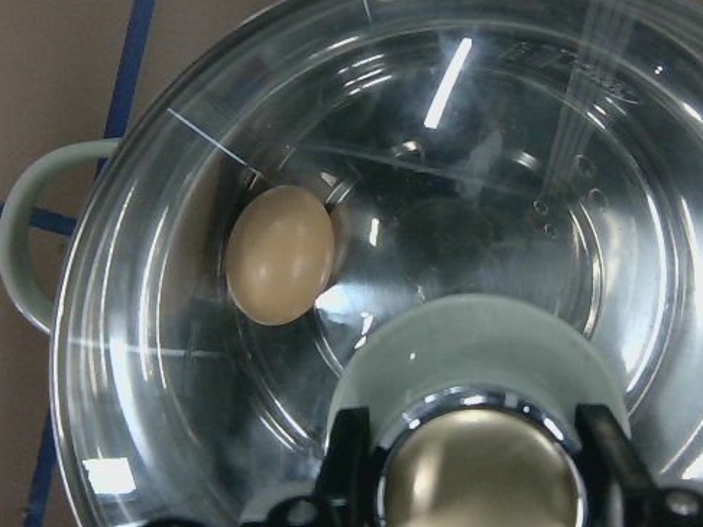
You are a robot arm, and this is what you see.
Confirm or deny: the egg near (281, 243) is wider than 3.1 centimeters. (yes/no)
Answer:
Yes
Distance of the egg near (281, 243) from the lens?
Answer:
Approx. 26.1 centimeters
